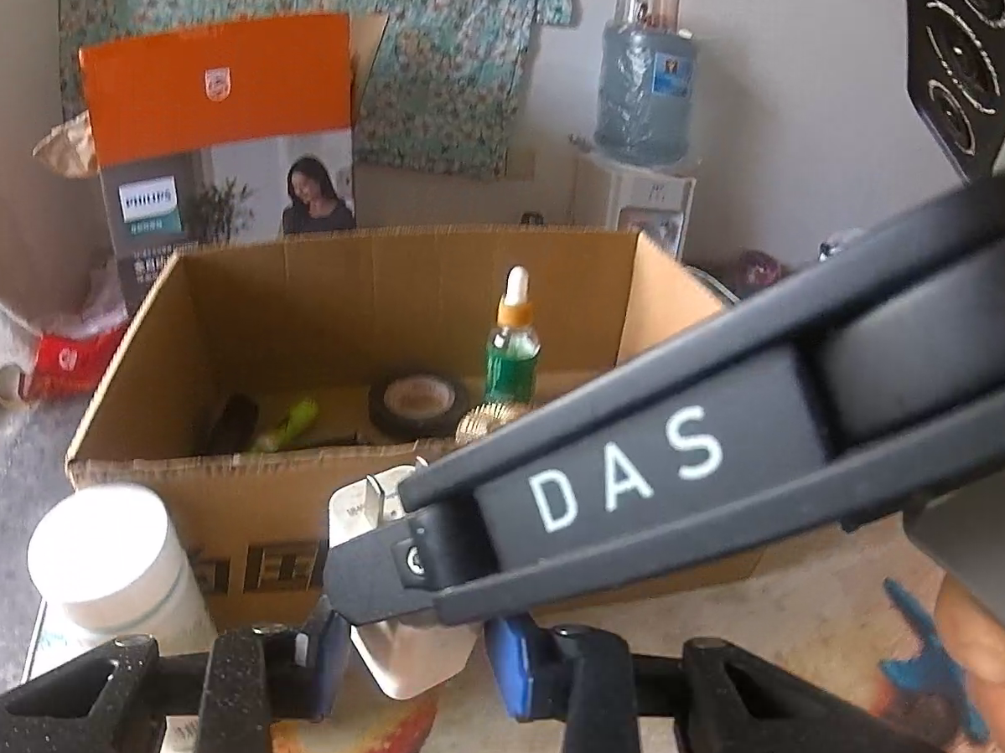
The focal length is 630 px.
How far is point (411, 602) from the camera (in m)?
0.105
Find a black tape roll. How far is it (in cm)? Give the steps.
Pixel: (410, 402)
Edge pixels: (369, 409), (469, 401)
Apparent span = √((469 − 369)² + (409 − 401)²) = 100 px
Physical span ≈ 6.4 cm
Depth = focal length × physical span ÷ apparent span = 630 × 6.4 ÷ 100 = 40.3 cm
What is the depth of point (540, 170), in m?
1.626
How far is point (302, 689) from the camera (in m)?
0.107
